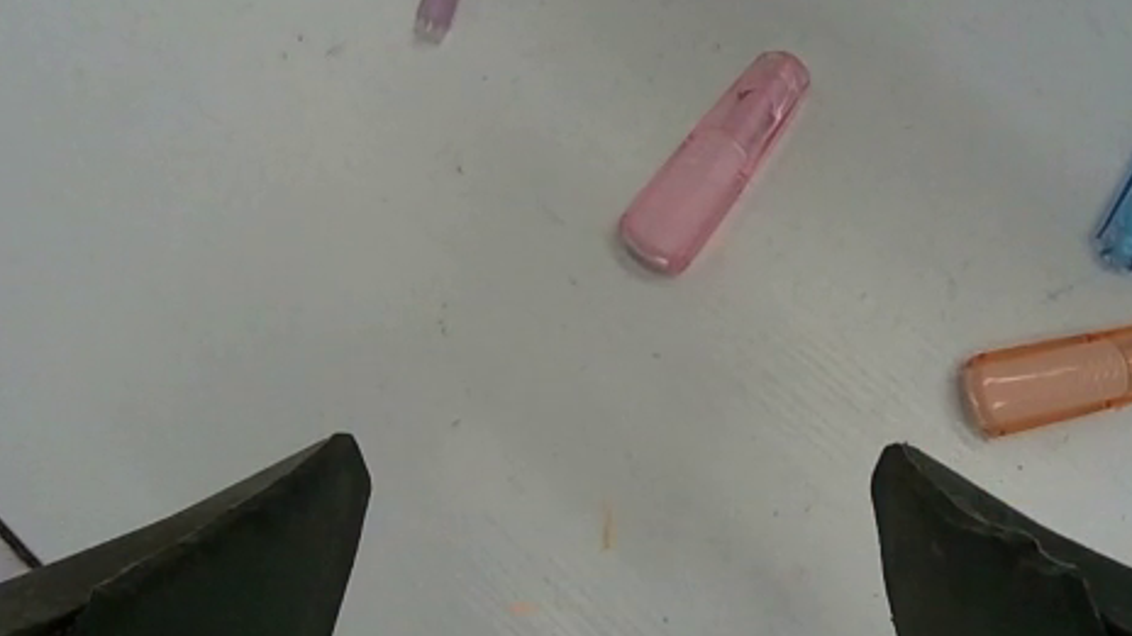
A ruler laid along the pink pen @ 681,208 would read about 86 millimetres.
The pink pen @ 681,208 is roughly 25 millimetres across.
